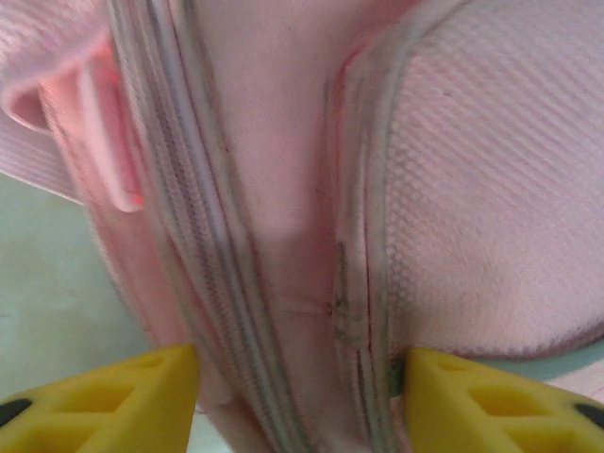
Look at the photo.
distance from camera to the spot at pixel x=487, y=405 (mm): 72
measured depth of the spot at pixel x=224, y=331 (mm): 95
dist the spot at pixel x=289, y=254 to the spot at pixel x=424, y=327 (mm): 37
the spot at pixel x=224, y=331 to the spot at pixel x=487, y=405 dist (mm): 61
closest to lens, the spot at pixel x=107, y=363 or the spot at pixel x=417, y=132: spot at pixel x=417, y=132
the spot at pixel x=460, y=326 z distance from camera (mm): 89
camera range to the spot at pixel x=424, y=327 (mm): 88
